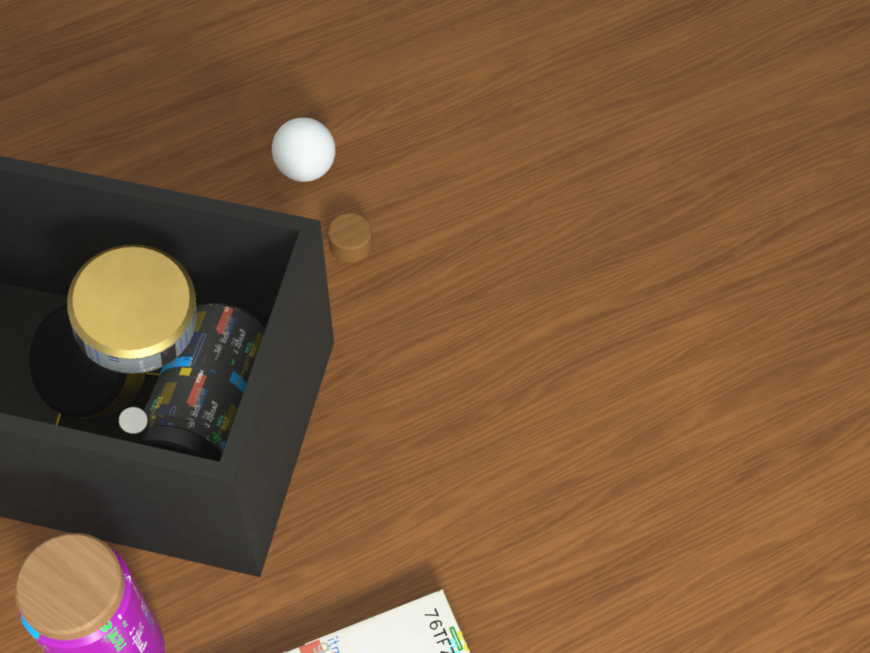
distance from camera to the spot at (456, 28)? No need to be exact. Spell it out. one hundred twenty-three centimetres
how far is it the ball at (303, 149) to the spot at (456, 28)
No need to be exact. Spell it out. twenty-two centimetres
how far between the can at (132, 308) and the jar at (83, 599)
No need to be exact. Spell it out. twenty centimetres
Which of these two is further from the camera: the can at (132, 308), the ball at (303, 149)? the ball
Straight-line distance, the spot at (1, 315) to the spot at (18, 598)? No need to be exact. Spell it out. thirty-four centimetres
